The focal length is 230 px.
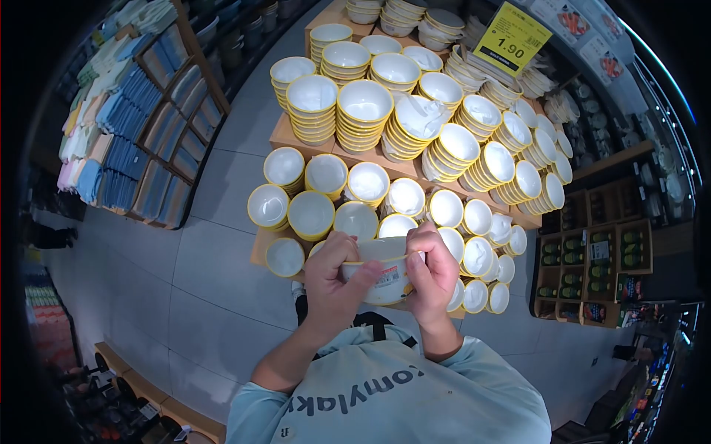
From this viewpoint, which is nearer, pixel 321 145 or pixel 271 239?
pixel 321 145

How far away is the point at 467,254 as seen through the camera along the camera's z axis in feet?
2.179

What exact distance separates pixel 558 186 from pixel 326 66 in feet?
2.629

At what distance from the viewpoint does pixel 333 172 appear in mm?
617

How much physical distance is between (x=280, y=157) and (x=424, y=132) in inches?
16.04

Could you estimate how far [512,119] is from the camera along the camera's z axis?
1.700 ft

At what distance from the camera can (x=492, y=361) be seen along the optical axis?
0.310 meters

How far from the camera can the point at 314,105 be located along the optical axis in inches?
18.28

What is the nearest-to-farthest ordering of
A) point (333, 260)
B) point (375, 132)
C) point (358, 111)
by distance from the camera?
point (333, 260)
point (358, 111)
point (375, 132)

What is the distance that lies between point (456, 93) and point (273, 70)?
1.583 ft

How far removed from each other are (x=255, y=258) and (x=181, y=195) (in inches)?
47.21

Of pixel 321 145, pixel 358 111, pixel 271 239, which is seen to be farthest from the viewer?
pixel 271 239

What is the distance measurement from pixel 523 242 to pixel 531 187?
308 millimetres

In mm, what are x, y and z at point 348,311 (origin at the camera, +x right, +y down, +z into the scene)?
(-18, 78, 228)

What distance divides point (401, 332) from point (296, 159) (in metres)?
0.580

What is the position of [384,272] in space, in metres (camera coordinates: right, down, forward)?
(0.018, 0.036, 0.227)

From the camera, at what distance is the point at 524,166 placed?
0.548 metres

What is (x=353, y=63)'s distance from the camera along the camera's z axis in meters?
0.455

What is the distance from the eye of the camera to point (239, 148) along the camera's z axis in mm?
1600

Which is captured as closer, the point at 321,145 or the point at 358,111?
the point at 358,111

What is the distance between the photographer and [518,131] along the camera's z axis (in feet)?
1.713

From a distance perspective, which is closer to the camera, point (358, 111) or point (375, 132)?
point (358, 111)

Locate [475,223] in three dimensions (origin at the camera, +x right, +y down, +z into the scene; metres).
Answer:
(0.370, -0.044, 0.708)
